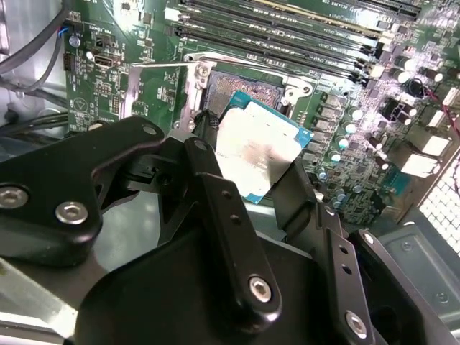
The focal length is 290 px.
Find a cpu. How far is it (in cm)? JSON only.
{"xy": [260, 144], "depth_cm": 14.6}
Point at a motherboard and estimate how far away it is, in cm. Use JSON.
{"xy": [107, 93], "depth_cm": 23.5}
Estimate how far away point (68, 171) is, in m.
0.074
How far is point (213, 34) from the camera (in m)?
0.206
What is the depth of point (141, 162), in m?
0.103
